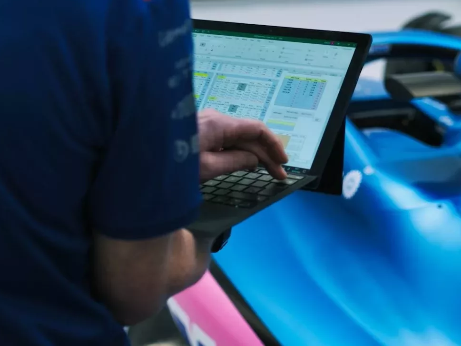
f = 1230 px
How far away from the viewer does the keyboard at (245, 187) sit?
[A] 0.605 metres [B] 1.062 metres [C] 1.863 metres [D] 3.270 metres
C
